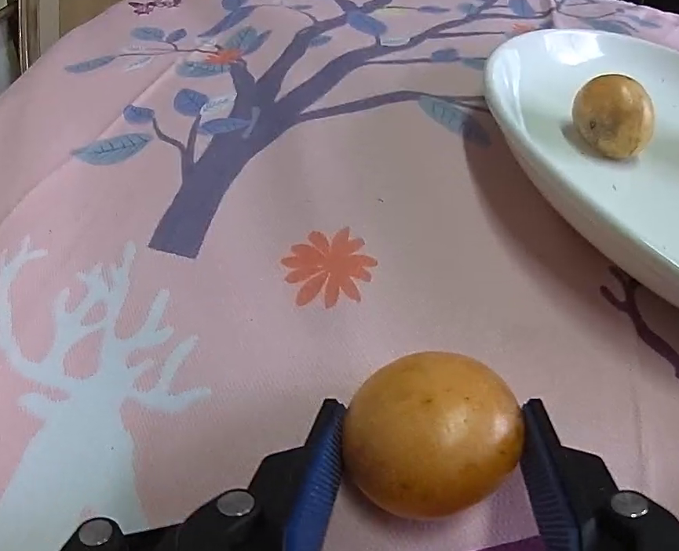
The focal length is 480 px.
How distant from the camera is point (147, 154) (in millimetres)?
221

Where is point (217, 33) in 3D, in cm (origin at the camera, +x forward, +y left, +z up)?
(32.7, 9.9, 18.2)

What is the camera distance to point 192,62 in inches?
11.53

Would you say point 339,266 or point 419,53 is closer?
point 339,266

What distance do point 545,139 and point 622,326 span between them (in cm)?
10.2

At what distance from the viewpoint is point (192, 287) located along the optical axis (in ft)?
0.538

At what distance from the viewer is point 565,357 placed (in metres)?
0.137

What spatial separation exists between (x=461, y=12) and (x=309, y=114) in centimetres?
20.1

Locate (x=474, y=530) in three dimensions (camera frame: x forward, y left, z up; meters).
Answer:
(0.106, -0.032, -0.065)

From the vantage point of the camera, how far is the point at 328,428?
110mm

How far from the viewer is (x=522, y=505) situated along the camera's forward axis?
0.358 ft

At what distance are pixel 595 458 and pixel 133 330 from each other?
142 millimetres

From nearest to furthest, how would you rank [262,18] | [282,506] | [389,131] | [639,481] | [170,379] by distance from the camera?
[282,506] → [639,481] → [170,379] → [389,131] → [262,18]

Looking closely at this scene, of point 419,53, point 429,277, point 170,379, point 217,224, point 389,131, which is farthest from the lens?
point 419,53

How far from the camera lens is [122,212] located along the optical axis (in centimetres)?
19.3

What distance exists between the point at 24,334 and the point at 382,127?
0.178 m

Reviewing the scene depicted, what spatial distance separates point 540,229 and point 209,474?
14.5 cm

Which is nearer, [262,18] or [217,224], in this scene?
[217,224]

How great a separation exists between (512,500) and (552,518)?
3.6 centimetres

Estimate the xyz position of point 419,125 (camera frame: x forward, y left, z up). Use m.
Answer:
(0.222, -0.037, 0.073)

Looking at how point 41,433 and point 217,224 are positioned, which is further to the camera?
point 217,224

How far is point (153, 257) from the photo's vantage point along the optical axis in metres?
0.175

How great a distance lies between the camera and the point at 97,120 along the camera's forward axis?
0.247m
